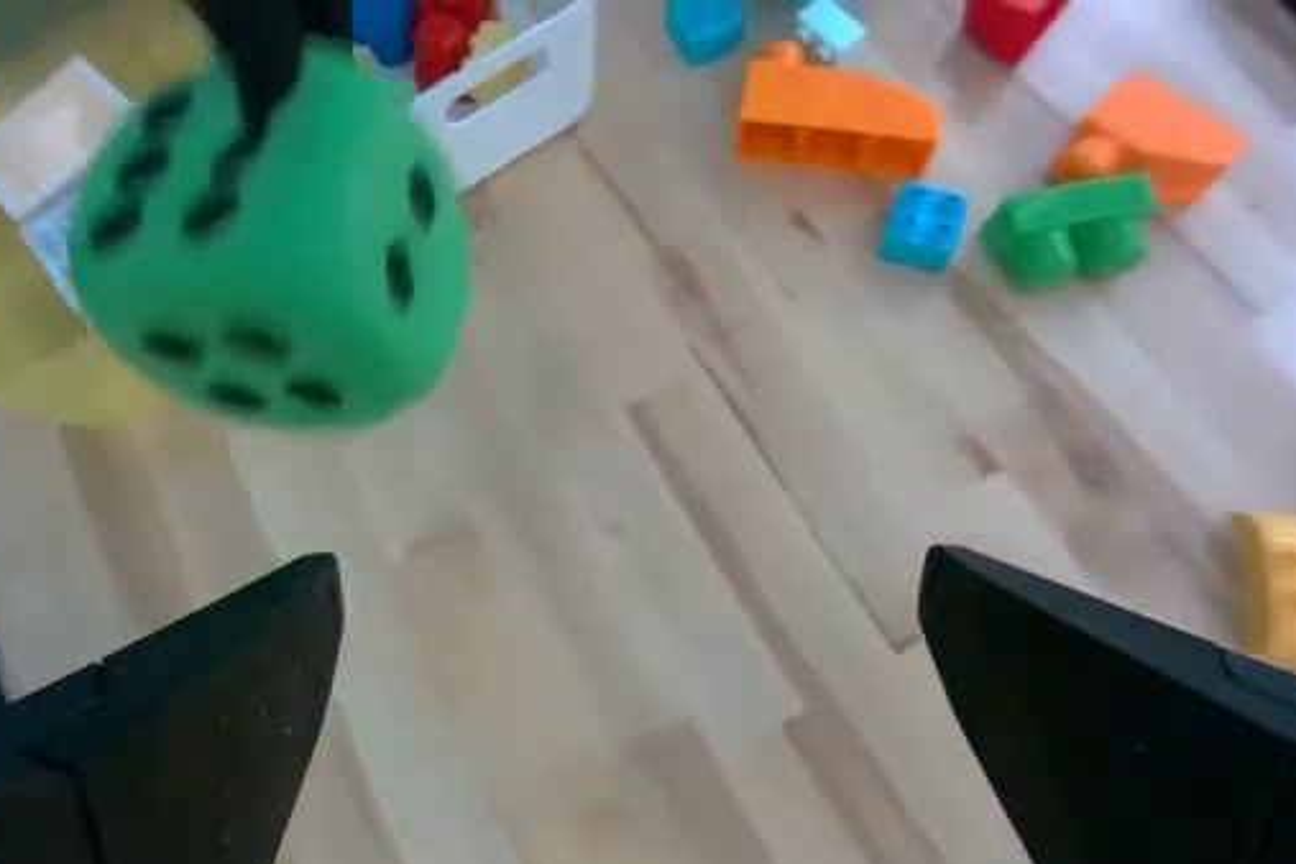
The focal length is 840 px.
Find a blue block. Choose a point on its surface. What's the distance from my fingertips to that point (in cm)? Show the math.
Where the fingertips would meet: pixel (654, 595), depth ~ 10.9 cm
Blue block: pixel (931, 208), depth ~ 39.1 cm
Forward = object depth - fingertip depth = 39.1 - 10.9 = 28.2 cm
Right of the fingertips ~ 15.8 cm
Down from the fingertips ~ -13.4 cm
Total distance = sqrt(forward**2 + right**2 + down**2) = sqrt(28.2**2 + 15.8**2 + (-13.4)**2) = 35.0 cm
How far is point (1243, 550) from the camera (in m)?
0.340
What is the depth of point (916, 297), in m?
0.399
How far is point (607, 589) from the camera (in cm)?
37.1
